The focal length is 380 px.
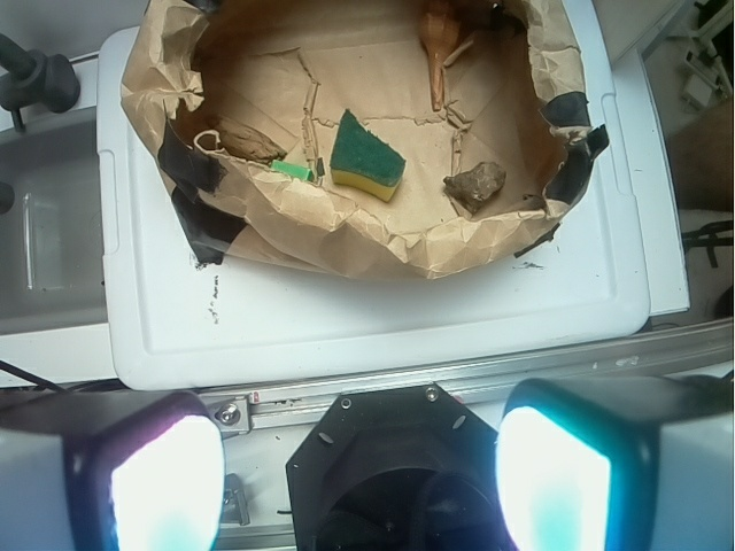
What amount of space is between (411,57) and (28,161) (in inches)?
12.87

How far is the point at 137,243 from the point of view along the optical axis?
0.28 metres

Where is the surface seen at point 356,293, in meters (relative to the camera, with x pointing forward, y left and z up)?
(0.276, -0.005, -0.009)

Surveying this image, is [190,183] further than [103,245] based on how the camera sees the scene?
No

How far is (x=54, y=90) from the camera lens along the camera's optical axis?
0.28 meters

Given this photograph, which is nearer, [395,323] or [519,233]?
[519,233]

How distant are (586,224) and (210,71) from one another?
1.014 feet

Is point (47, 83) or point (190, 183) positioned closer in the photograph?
point (190, 183)

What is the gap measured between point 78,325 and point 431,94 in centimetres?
32.7

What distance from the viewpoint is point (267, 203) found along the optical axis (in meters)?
0.17

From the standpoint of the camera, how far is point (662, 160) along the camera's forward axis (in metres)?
0.28

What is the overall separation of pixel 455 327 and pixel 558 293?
3.20 inches

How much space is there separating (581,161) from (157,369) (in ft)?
0.97

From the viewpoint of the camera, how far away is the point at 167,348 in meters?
0.28

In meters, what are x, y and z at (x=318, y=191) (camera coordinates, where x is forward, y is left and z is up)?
(0.167, 0.013, 0.040)

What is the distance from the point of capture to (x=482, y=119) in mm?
283

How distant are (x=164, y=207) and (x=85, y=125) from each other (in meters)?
0.10

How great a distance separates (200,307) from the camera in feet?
0.91

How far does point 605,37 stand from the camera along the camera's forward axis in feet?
0.92

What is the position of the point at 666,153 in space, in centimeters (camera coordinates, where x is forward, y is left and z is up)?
(27.8, -25.2, 10.2)

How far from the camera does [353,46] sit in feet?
0.94
